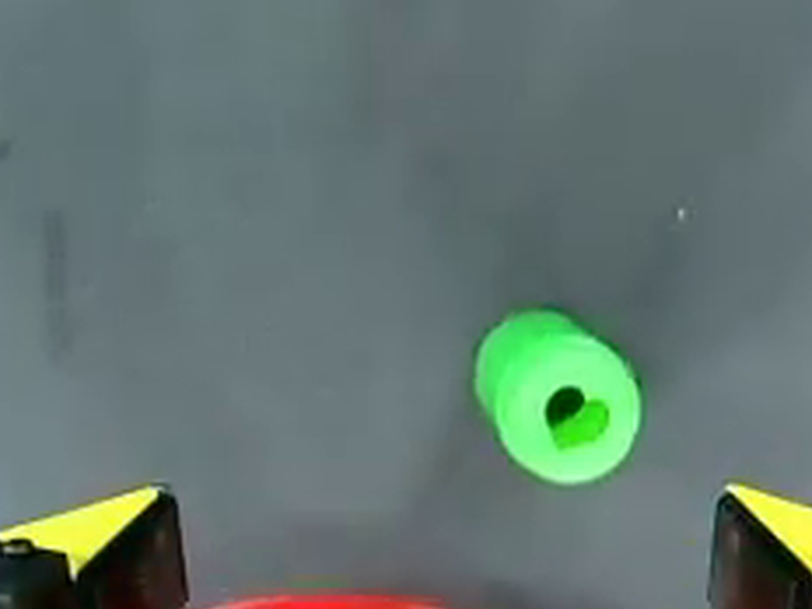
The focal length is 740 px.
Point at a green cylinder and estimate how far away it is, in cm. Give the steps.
Pixel: (558, 390)
Edge pixels: (504, 447), (608, 343)
Span in the image = sqrt((608 - 504)**2 + (447 - 343)**2) = 147 px
Actual span ~ 2.4 cm
Distance = focal length * actual span / span in the image = 740 * 2.4 / 147 = 12.1 cm
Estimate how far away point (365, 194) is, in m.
0.166
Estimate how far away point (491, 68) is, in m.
0.167
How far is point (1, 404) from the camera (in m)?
0.163
